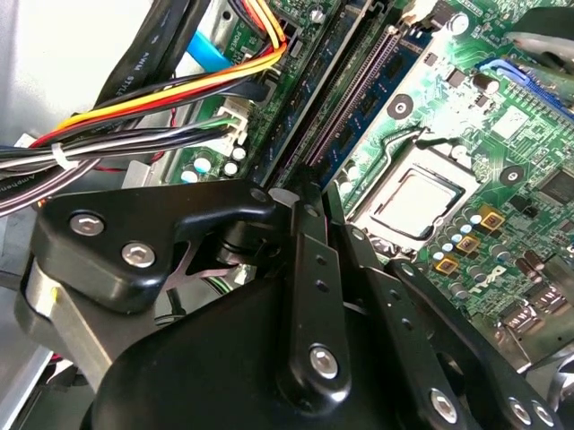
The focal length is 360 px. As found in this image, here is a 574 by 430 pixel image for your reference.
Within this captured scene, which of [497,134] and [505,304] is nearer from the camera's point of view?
[497,134]

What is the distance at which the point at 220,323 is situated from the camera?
2.87 inches

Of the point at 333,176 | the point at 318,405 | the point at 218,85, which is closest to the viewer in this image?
the point at 318,405

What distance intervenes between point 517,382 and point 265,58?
0.12m

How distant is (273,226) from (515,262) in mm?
179

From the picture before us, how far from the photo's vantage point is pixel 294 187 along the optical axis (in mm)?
149

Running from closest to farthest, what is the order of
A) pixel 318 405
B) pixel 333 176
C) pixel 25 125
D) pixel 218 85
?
pixel 318 405 < pixel 218 85 < pixel 333 176 < pixel 25 125

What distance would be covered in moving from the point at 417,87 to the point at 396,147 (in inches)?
1.13

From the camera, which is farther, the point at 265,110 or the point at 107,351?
the point at 265,110

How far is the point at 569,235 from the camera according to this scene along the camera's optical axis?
207 mm

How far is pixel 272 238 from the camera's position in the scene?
11.5 cm

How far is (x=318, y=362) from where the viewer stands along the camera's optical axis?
0.216ft

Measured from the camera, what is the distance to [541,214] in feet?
0.65

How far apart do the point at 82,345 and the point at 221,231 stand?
5.0 cm

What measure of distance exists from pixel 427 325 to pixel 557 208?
0.478 ft

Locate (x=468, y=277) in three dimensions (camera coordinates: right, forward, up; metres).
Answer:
(0.116, 0.225, -0.041)

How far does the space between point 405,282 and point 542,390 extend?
0.14m

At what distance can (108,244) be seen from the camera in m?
0.07

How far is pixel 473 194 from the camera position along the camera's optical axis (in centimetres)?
18.9

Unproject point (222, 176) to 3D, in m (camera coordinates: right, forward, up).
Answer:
(-0.030, 0.170, 0.017)

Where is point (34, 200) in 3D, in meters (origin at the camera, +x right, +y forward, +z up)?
(-0.086, 0.120, 0.004)

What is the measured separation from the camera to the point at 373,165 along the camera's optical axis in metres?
0.18

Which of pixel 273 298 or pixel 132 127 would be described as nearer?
pixel 273 298
